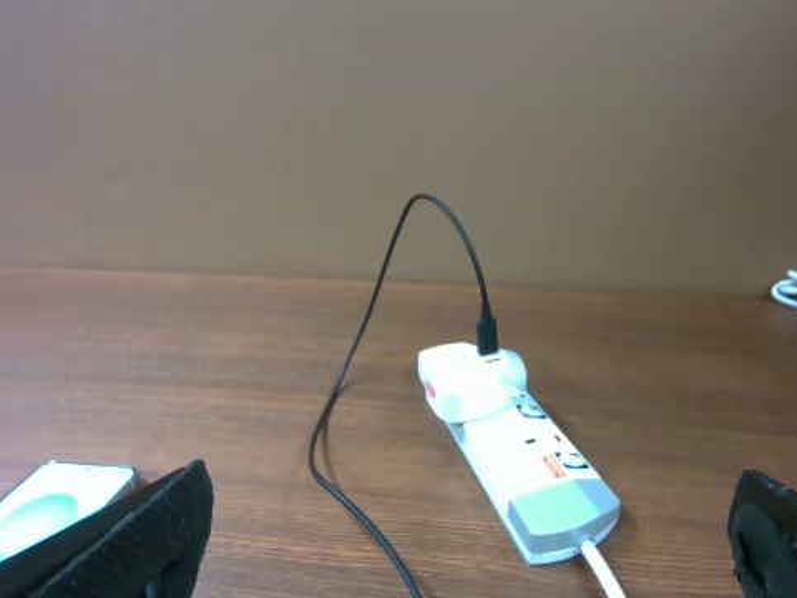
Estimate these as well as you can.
What's the horizontal offset of the phone from the tool tip in this view? (in inches) Reply in plain English.
=> From here, 9.7 inches to the left.
Estimate how much forward motion is left before the fingertips draw level with the phone. (in inches) Reply in plain English.
=> 6.8 inches or so.
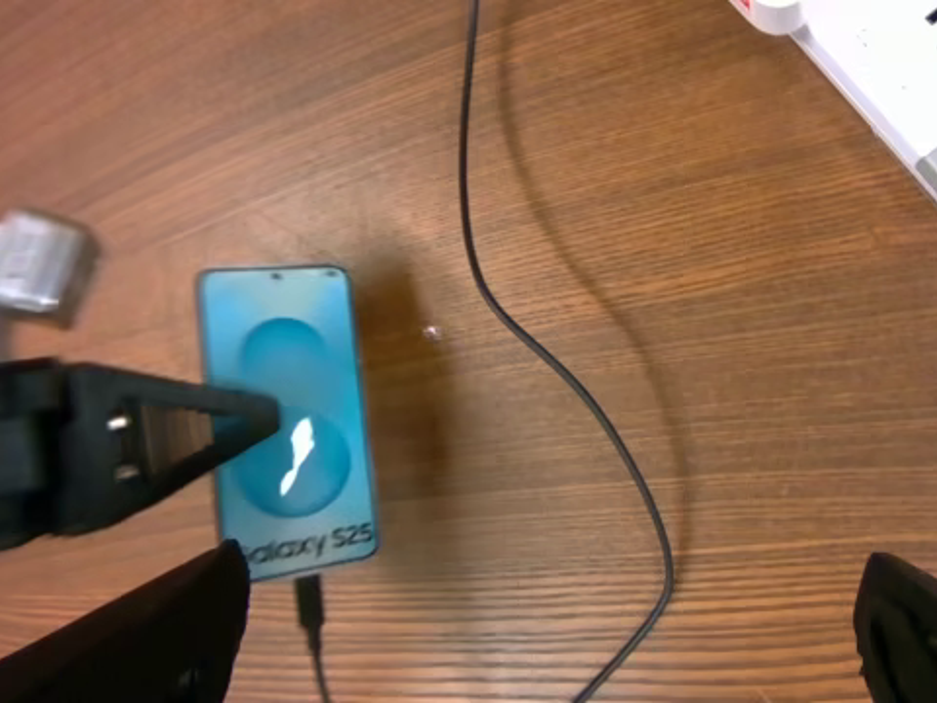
What's the horizontal offset of the phone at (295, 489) from the tool tip in this view? (in inches) Reply in plain English.
=> From here, 4.7 inches to the left.
Estimate how much forward motion is left before the fingertips draw level with the phone. (in inches) Reply in plain English.
=> 6.6 inches or so.
